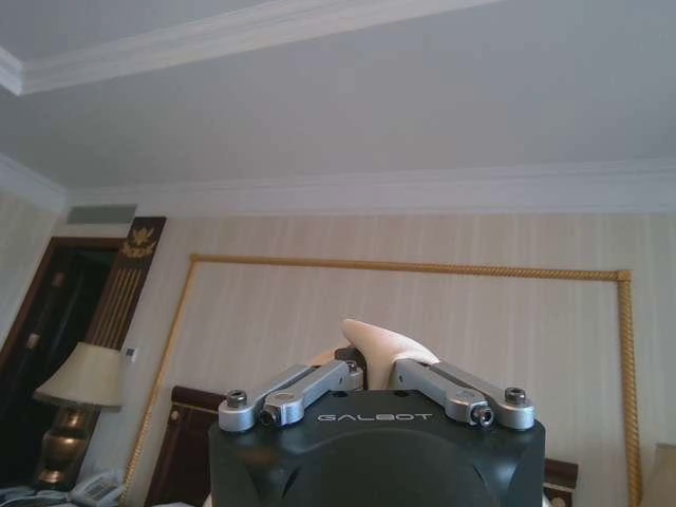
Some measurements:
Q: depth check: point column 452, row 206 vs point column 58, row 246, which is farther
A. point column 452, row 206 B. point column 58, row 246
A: B.
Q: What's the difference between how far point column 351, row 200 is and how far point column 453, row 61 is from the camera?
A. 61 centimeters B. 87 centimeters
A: B.
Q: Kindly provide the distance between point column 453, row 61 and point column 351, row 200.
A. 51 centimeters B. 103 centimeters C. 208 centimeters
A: B.
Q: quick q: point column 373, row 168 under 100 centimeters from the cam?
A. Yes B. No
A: B.
